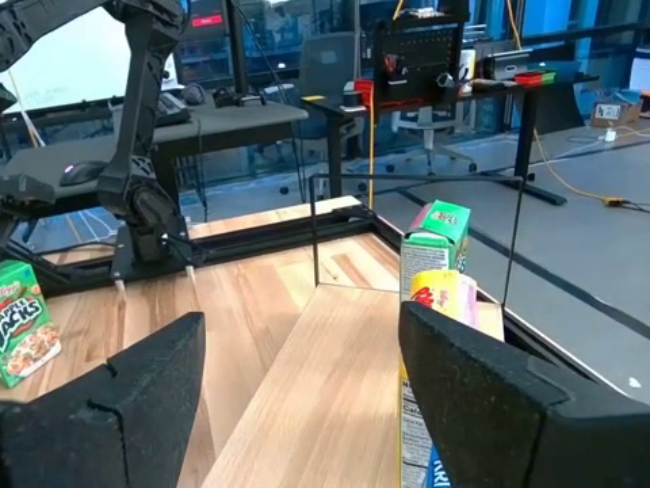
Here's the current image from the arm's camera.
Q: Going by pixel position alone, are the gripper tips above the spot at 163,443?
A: Yes.
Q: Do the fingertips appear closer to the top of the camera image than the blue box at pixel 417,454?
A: Yes.
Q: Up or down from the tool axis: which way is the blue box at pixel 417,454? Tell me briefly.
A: It's down in the gripper's frame.
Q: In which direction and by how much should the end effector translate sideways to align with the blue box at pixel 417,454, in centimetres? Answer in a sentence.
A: Compared with the fingertips, the blue box at pixel 417,454 sits off to the side by 8 cm to the right.
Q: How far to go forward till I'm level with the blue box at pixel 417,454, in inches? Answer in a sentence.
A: Along where the gripper points, the separation between its tips and the blue box at pixel 417,454 is 4 in.
